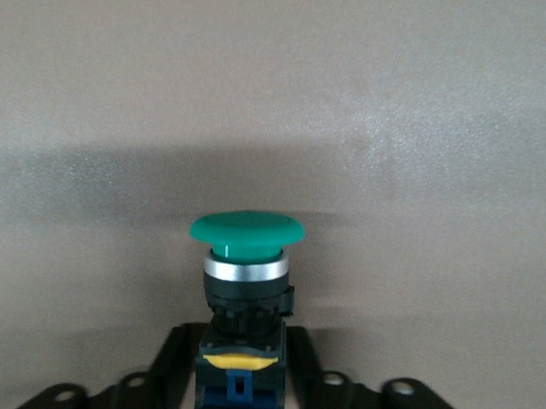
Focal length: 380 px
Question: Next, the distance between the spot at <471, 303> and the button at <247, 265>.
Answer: 9.4 cm

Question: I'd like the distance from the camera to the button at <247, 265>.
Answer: 12.1 cm

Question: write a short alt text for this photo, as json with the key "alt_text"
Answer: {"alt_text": "green push button with a silver ring and black body against a plain greyish-beige surface"}

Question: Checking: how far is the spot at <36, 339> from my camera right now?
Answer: 16.0 cm

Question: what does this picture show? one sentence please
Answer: a green mushroom-style push button with a silver ring and a black body sits between black gripper parts, in front of a plain greyish-beige surface.

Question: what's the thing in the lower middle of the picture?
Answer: a green push button

